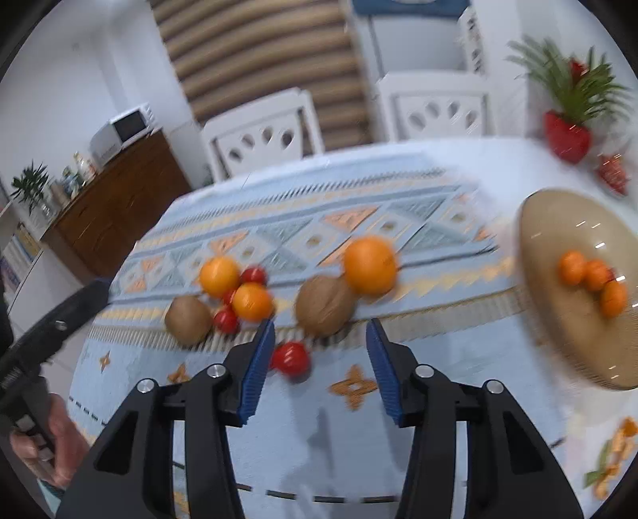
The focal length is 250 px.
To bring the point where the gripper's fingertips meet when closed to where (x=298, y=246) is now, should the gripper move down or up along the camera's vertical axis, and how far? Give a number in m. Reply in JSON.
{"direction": "up", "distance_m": 0.059}

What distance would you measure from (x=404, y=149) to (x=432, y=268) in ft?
1.187

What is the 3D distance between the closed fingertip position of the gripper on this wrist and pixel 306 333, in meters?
0.096

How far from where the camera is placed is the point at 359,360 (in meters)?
0.210

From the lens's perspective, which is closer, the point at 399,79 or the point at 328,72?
the point at 399,79

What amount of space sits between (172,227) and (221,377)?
1.725ft

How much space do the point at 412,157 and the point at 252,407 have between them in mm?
511

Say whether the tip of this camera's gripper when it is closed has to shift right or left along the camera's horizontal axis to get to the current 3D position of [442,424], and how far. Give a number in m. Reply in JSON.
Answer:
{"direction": "right", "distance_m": 0.033}

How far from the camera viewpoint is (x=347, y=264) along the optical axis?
0.238 m

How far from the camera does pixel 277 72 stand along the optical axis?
131.7 centimetres

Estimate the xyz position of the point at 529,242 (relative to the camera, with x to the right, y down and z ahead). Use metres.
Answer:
(0.199, -0.020, 0.169)

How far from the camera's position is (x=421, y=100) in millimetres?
525

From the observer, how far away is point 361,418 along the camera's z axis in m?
0.172

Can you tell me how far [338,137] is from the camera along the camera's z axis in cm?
166.7

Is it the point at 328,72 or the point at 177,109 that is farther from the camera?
the point at 177,109

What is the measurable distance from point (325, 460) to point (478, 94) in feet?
2.803

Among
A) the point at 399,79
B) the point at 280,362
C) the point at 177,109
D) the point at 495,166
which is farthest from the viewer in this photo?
the point at 177,109

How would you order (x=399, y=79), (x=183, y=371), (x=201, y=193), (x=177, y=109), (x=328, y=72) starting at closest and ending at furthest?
1. (x=183, y=371)
2. (x=399, y=79)
3. (x=201, y=193)
4. (x=328, y=72)
5. (x=177, y=109)

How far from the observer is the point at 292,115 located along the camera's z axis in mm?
620

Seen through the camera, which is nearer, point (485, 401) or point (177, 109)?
point (485, 401)

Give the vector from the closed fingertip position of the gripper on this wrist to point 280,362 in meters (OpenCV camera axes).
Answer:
(-0.035, 0.049, 0.072)

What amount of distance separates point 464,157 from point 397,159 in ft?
0.497

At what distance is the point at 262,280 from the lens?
0.293 metres

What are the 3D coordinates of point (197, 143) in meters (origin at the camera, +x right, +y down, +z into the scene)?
(-1.004, -0.987, 1.670)

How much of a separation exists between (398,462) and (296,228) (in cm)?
31.5

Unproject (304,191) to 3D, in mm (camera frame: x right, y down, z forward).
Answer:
(-27, -128, 426)

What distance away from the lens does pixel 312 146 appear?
2.179 ft
